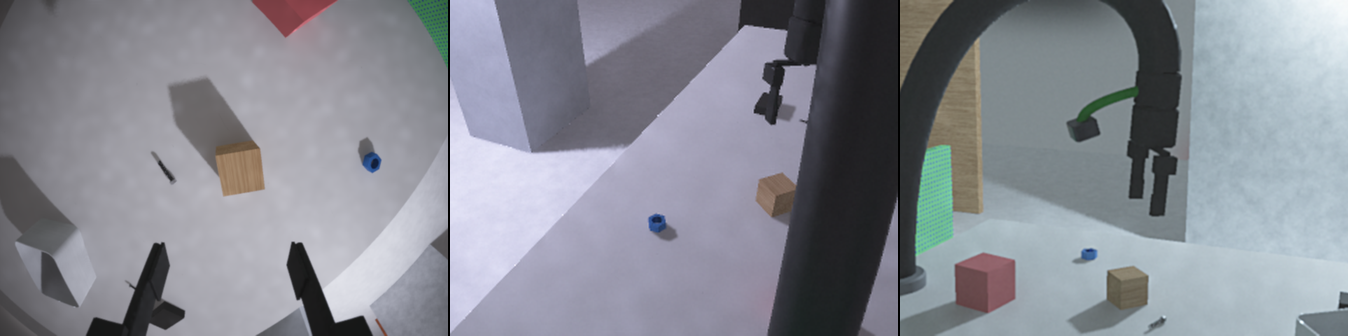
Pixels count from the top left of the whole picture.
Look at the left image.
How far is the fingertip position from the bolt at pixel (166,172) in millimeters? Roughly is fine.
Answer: 159
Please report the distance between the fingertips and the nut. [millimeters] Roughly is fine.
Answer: 269
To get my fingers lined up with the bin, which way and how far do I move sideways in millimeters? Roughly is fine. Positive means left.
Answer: 248
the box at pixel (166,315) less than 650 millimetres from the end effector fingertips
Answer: Yep
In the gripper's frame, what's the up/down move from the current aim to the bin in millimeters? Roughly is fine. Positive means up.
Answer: -113
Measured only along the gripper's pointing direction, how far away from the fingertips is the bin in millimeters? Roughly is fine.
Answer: 77
